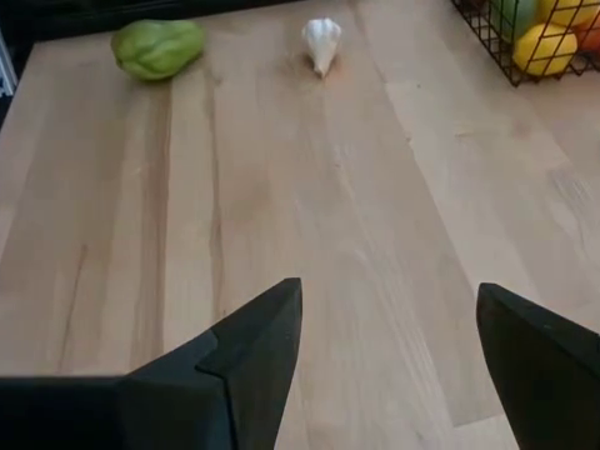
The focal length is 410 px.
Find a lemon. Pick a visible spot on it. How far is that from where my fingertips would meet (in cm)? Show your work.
Where the fingertips would meet: pixel (395, 296), depth: about 10.9 cm
Lemon: pixel (555, 50), depth: about 41.4 cm
Forward = object depth - fingertip depth = 41.4 - 10.9 = 30.5 cm
Right of the fingertips: about 19.6 cm
Down from the fingertips: about -20.1 cm
Total distance = sqrt(forward^2 + right^2 + down^2) = sqrt(30.5^2 + 19.6^2 + (-20.1)^2) = 41.5 cm
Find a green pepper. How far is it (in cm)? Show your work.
Location: (158, 45)
Opposite edges: (113, 50), (201, 50)
Span in pixels = 201 - 113 = 88 px
True span: about 9.3 cm
Depth = focal length * true span / span in pixels = 410 * 9.3 / 88 = 43.3 cm
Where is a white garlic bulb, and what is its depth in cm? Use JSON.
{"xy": [321, 31], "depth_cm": 45.2}
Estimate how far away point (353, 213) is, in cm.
35.6
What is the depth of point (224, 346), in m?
0.067
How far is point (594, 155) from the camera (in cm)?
38.3
